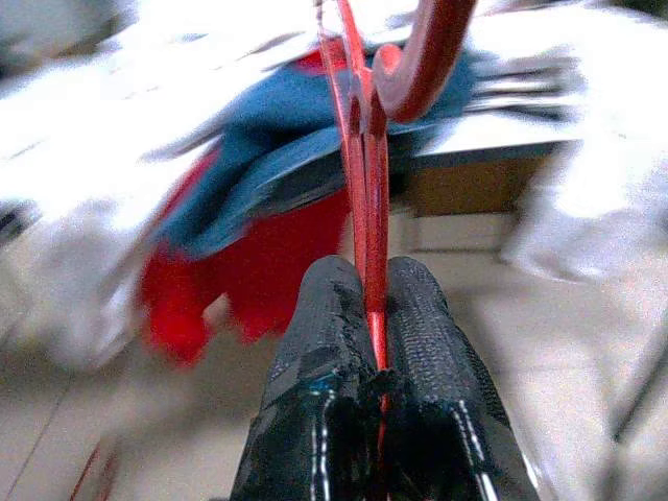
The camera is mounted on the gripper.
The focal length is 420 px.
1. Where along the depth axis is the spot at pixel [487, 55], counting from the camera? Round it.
about 0.45 m
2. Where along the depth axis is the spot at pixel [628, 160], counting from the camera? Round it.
about 0.37 m
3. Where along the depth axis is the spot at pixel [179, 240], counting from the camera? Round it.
about 0.33 m
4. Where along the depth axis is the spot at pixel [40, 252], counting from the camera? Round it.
about 0.37 m
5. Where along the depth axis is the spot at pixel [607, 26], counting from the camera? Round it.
about 0.40 m
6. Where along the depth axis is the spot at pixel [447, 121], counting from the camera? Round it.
about 0.42 m
